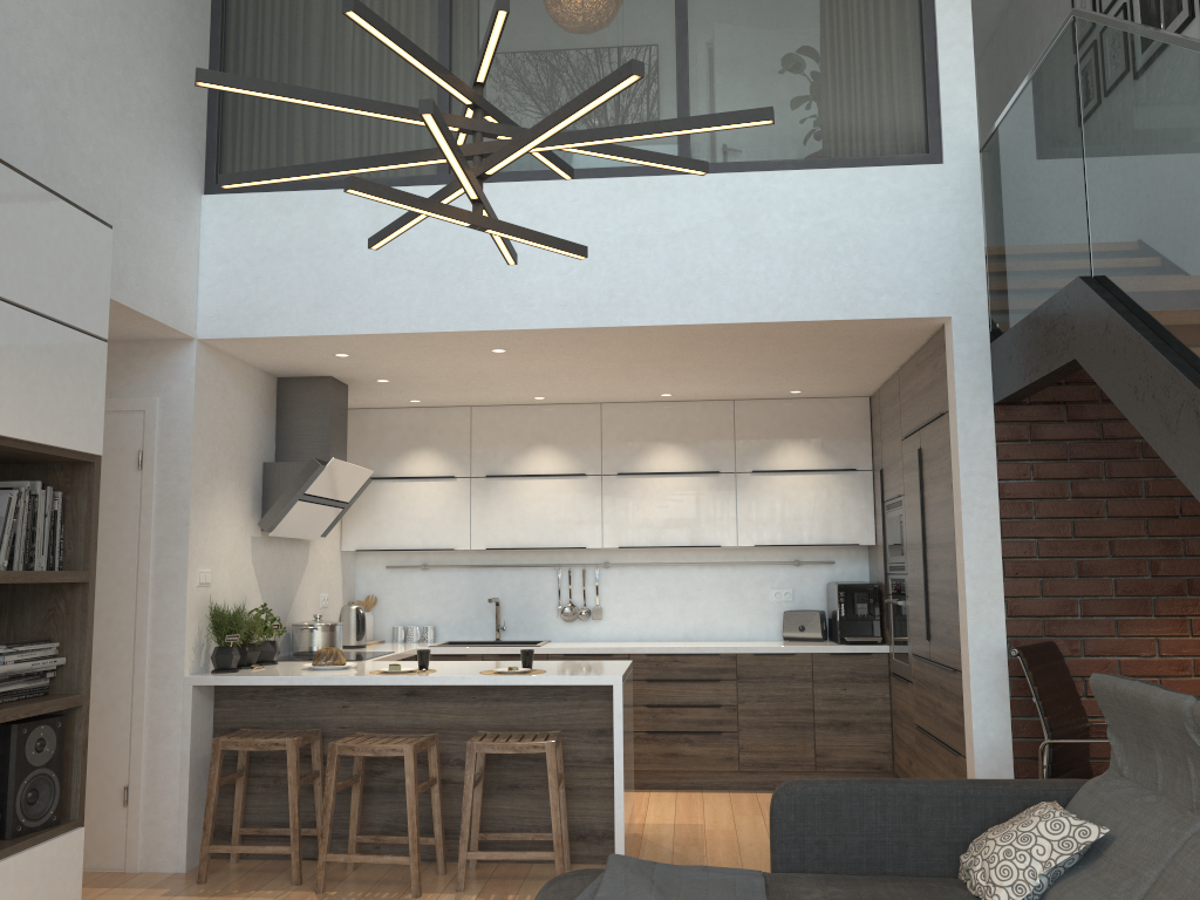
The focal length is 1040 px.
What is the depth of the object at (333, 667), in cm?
500.7
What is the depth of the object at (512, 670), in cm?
468.3
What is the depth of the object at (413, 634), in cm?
695.8
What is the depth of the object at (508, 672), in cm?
472.5
